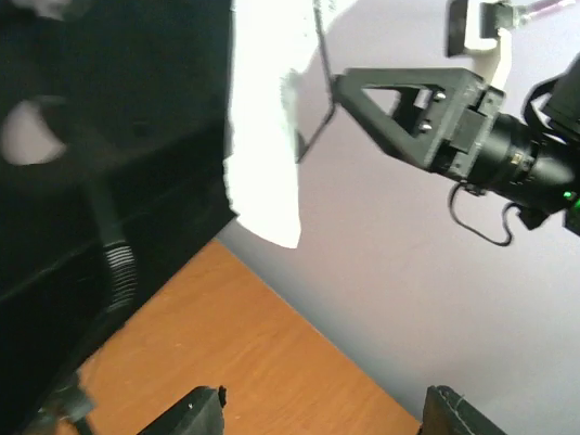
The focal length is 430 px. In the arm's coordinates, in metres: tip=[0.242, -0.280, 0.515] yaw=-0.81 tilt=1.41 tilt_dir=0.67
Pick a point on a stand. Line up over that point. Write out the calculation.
Stand: pixel (67, 404)
Where the gripper would land: below the picture
Offset right in the picture: about -0.090 m
Offset up in the picture: about 0.146 m
Picture right, in the arm's axes = (cos(yaw), sin(yaw)) = (cos(-0.81), sin(-0.81)) = (0.689, -0.724)
Picture up, in the arm's axes = (-sin(yaw), cos(yaw)) = (0.724, 0.689)
Move = offset right * picture right + offset up * picture up = -0.090 * (0.689, -0.724) + 0.146 * (0.724, 0.689) = (0.044, 0.166) m
Goal = tip + move = (0.242, -0.280) + (0.044, 0.166) = (0.286, -0.114) m
Length of the move = sqrt(0.044^2 + 0.166^2) = 0.172 m
Lined up already (within 0.02 m)? 0.172 >= 0.02, so no
